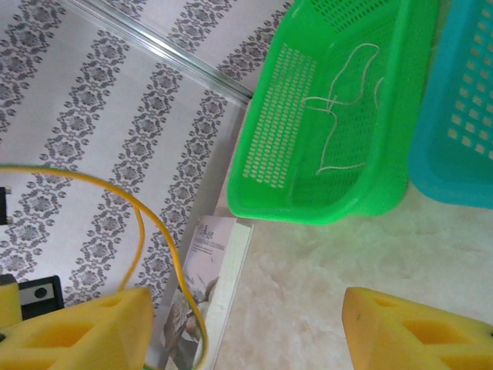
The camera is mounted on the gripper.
[request] Is it true that the part of the teal basket at x=451, y=158 is anywhere but the left half of the image?
[reply] yes
[request] If the camera pans right, does the teal basket at x=451, y=158 leave the frame later or earlier than whatever is at the centre right now?
[reply] later
